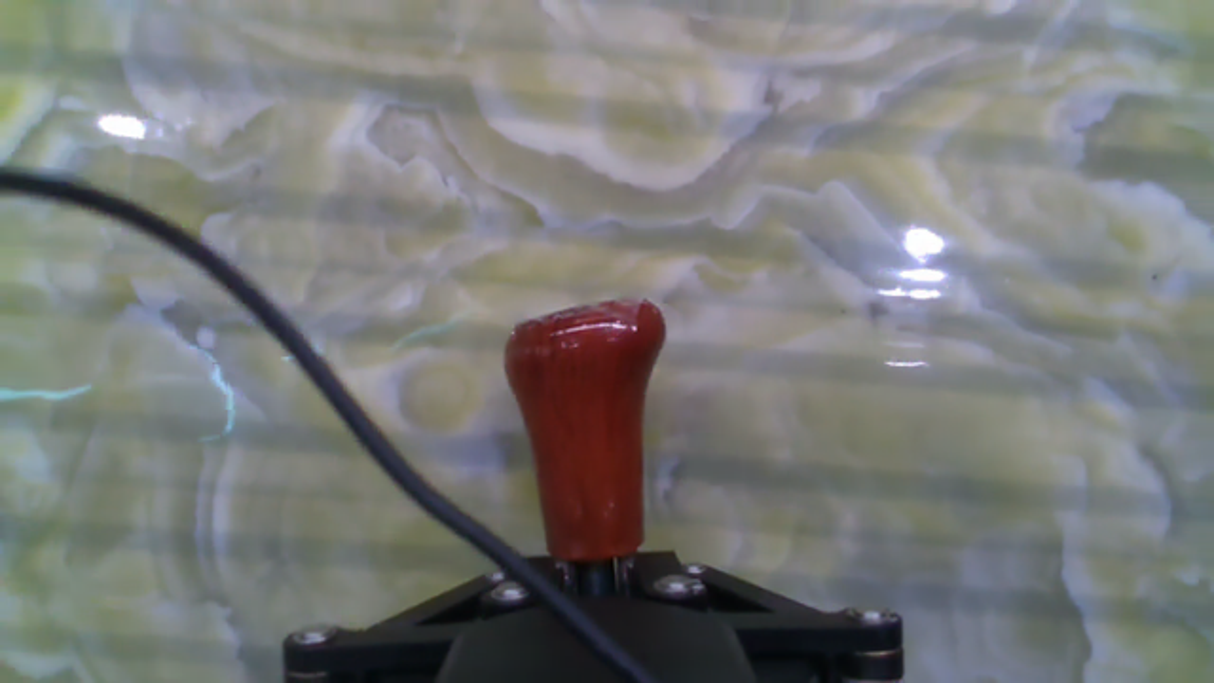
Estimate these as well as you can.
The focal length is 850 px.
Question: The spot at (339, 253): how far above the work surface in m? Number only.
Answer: 0.000

